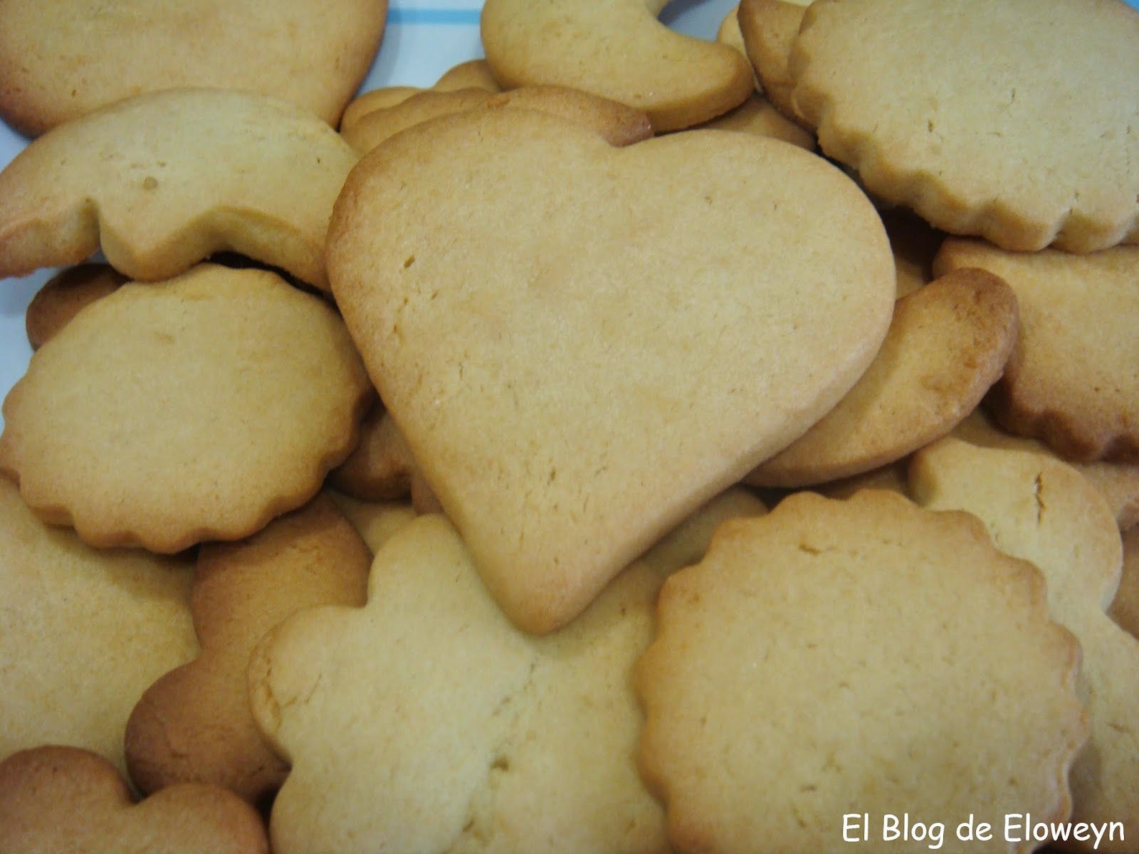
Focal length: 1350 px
Compute the depth of the point at (715, 571) in camera coordinates. I need it in mm.
Answer: Roughly 167 millimetres.
What's the distance from my viewpoint to the heart-shaped cookie seen at (597, 327)? I need it in mm.
Answer: Roughly 169 millimetres.
Let me check the distance from the point at (107, 123) to the heart-shaped cookie seen at (597, 327). I need it in mm.
Answer: Roughly 85 millimetres.
At what distance from the camera does the point at (1081, 198) appear? I need it in mm.
Answer: Roughly 186 millimetres.
How far back from the lens is the point at (107, 123)? I need it in mm.
Answer: Roughly 201 millimetres.
Please compute the straight-line distance between the point at (715, 571) and the point at (761, 663). I need it in mm.
Answer: Roughly 13 millimetres.
